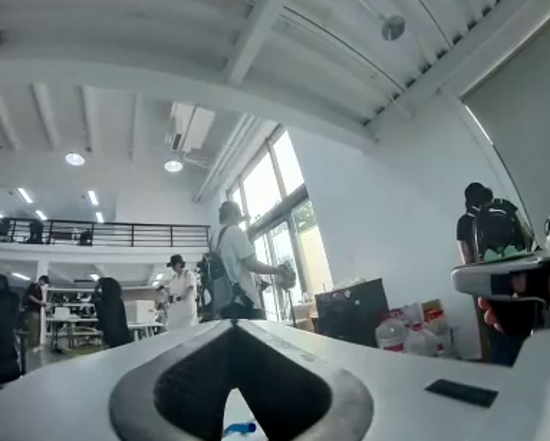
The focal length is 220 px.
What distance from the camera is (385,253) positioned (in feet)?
8.875

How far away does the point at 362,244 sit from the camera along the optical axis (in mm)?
2977

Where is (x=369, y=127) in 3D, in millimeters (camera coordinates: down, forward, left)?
(-1225, 2766, -1296)

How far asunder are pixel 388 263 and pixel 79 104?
7.643 metres

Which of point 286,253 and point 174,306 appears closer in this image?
point 174,306

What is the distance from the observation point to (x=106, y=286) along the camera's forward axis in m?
1.334

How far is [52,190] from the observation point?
4.554 meters

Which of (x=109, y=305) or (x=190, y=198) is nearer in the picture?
(x=109, y=305)

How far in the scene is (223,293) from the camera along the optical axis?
1.537 meters

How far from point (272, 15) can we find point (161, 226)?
658.1 cm

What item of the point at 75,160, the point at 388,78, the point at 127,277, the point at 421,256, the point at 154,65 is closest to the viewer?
the point at 154,65

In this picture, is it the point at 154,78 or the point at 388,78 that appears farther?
the point at 388,78

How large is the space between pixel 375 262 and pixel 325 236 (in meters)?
0.912

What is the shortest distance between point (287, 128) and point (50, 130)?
21.915 feet

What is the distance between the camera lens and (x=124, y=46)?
109.8cm

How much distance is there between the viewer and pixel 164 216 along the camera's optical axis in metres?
6.610

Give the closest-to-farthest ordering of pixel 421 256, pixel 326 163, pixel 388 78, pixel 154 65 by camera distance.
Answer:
pixel 154 65 → pixel 388 78 → pixel 421 256 → pixel 326 163

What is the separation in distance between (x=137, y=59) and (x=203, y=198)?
663.6 cm

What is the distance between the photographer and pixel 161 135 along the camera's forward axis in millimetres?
5850

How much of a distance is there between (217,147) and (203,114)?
1547 millimetres

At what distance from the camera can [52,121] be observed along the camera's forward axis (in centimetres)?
388.4

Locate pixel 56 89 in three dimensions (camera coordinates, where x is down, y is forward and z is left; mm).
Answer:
(-3395, 3284, 5335)

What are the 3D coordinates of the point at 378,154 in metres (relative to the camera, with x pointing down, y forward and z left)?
(-0.850, 2.768, -1.376)
